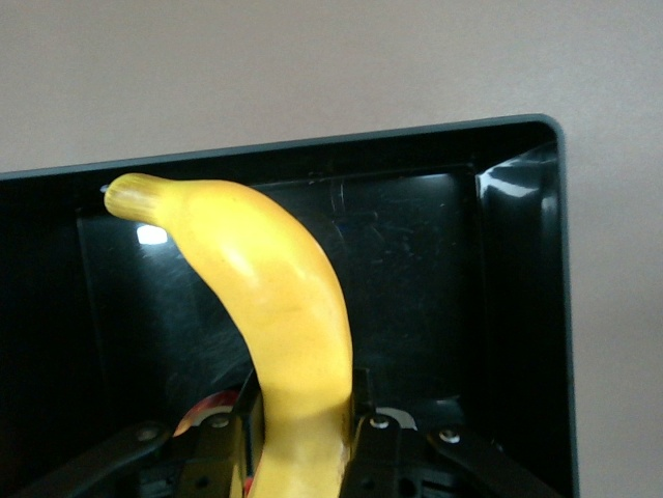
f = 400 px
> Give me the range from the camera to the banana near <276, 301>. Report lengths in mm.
131 mm
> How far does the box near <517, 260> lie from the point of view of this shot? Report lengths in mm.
247 mm
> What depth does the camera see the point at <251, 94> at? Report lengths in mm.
290 mm
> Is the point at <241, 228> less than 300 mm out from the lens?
Yep
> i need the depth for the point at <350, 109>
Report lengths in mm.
289 mm
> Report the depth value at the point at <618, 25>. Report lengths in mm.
279 mm
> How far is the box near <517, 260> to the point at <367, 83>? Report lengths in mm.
160 mm
